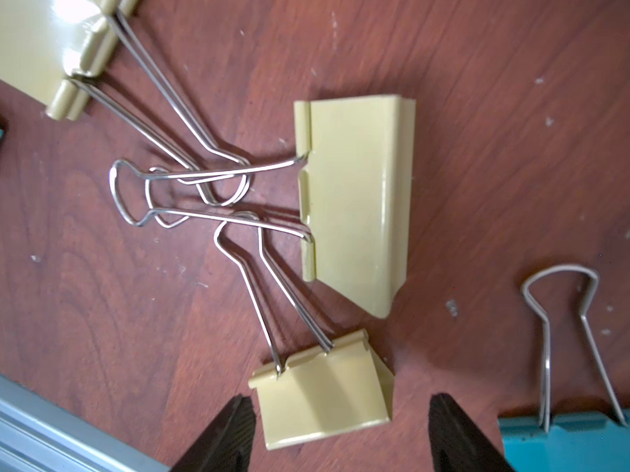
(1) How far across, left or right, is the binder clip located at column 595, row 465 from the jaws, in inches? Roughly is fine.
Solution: 3 inches to the right
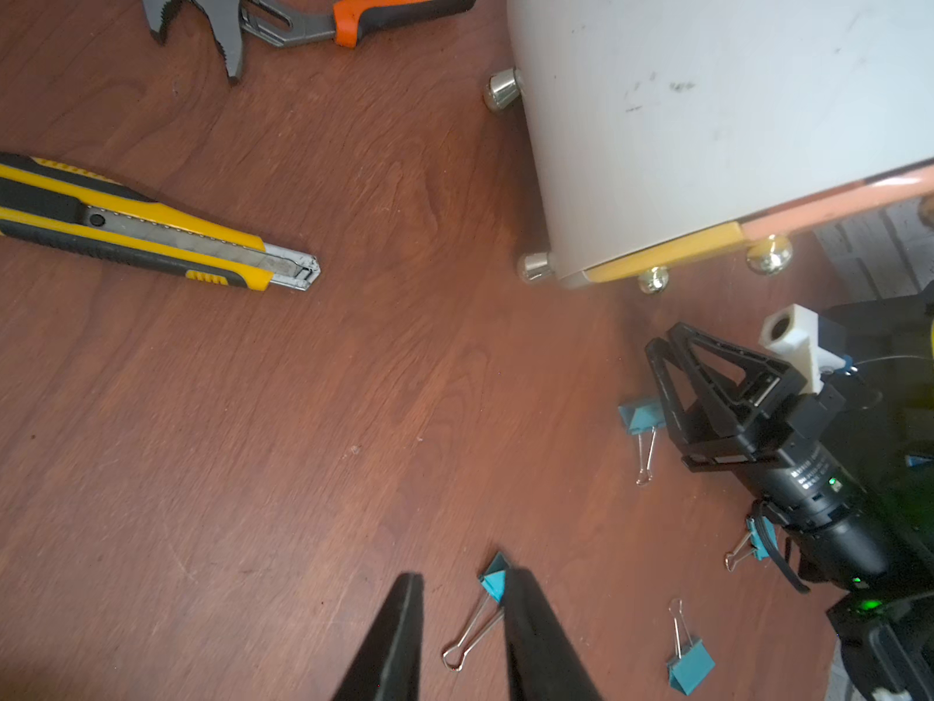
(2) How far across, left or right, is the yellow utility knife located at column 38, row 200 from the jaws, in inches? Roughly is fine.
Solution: 8 inches to the left
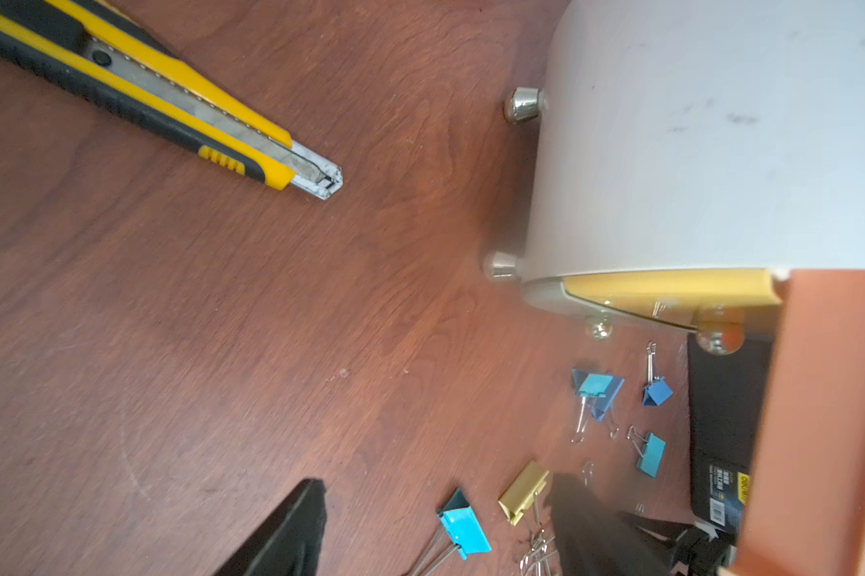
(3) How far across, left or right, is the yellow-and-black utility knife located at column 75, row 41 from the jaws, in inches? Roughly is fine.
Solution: 5 inches to the left
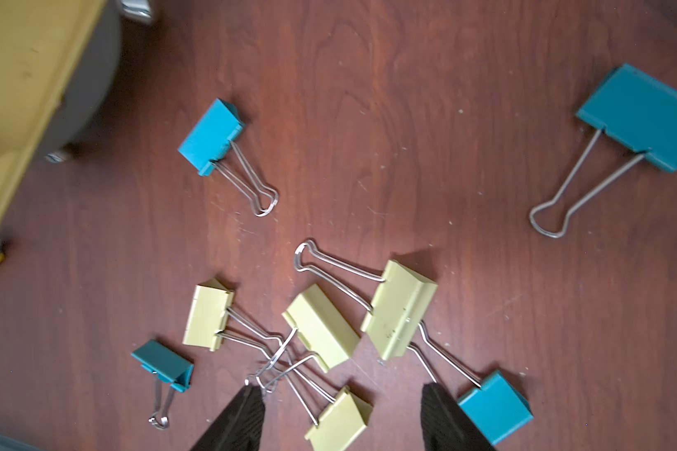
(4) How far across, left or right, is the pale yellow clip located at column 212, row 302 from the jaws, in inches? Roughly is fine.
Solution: 4 inches to the left
